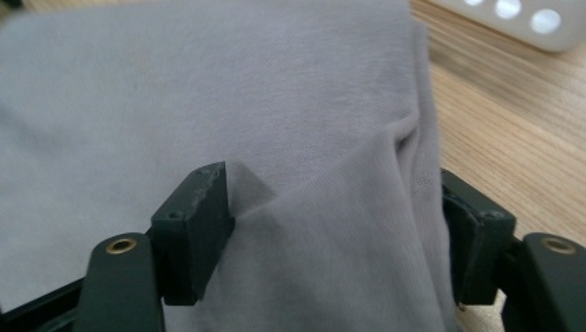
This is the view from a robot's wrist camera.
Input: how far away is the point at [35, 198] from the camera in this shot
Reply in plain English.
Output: The estimated depth of the point at [35, 198] from the camera is 12.0 centimeters.
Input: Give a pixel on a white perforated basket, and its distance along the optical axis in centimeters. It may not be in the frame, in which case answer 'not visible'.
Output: [513, 18], 11.9 centimeters
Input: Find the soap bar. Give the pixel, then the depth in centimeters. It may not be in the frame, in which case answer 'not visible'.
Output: not visible
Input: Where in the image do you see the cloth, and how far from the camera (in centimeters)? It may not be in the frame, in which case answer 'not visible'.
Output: [209, 83], 13.2 centimeters
